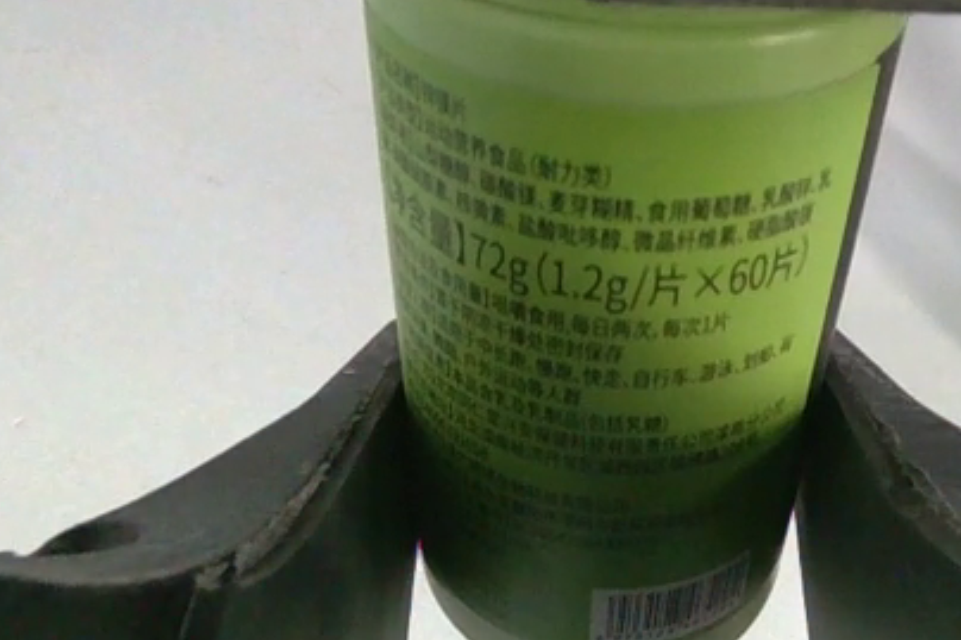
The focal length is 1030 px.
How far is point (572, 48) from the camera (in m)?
0.08
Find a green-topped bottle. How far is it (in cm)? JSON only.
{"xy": [619, 193], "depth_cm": 8.6}
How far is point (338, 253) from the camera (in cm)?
38.0
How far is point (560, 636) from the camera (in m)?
0.12
